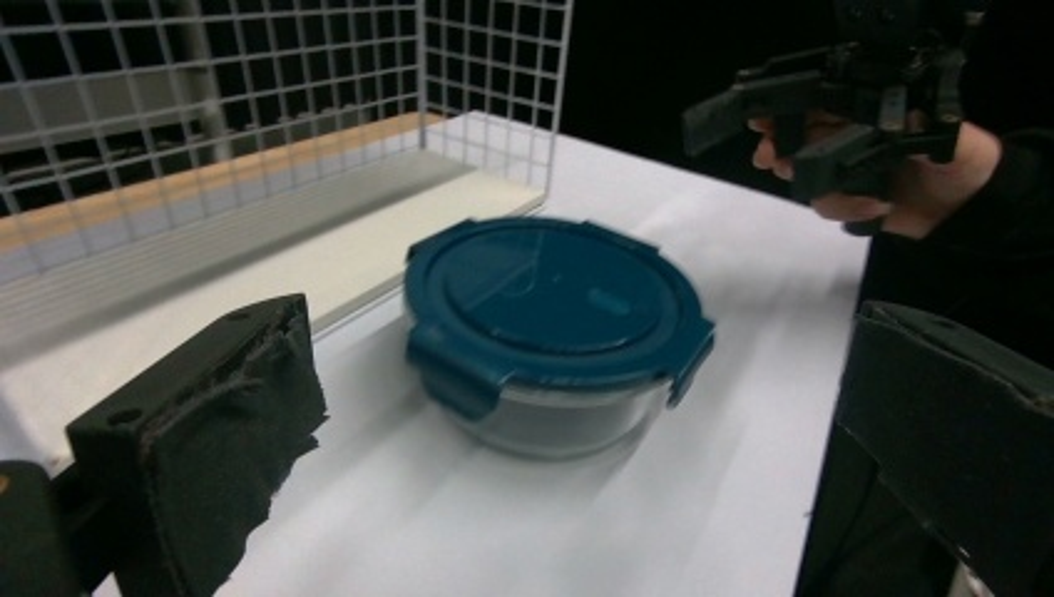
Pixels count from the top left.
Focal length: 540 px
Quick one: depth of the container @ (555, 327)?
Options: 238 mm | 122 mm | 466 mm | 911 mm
238 mm
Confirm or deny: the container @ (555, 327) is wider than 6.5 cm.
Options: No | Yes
Yes
